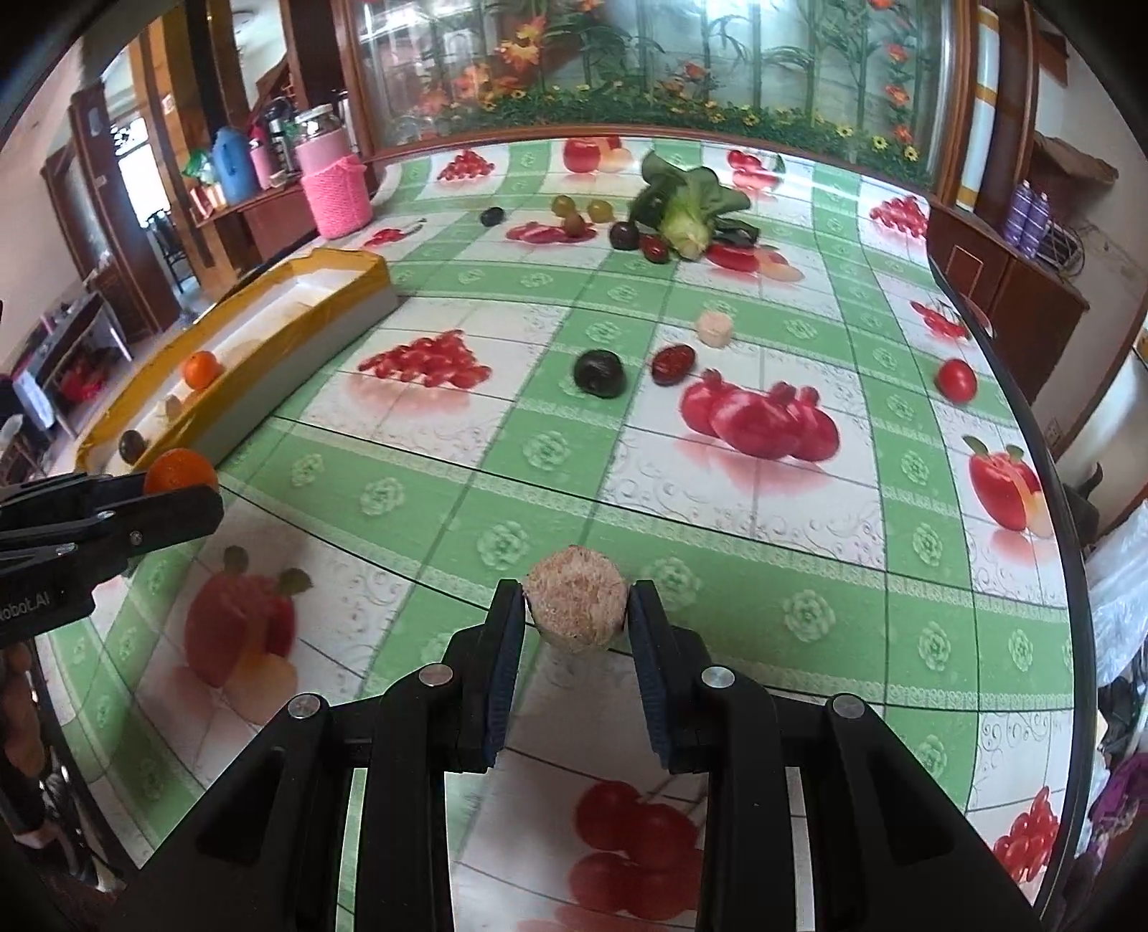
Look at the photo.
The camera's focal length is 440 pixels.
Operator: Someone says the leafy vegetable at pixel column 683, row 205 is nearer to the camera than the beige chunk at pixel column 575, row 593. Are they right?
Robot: no
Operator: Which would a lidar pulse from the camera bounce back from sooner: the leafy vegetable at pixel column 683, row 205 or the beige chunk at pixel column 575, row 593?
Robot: the beige chunk
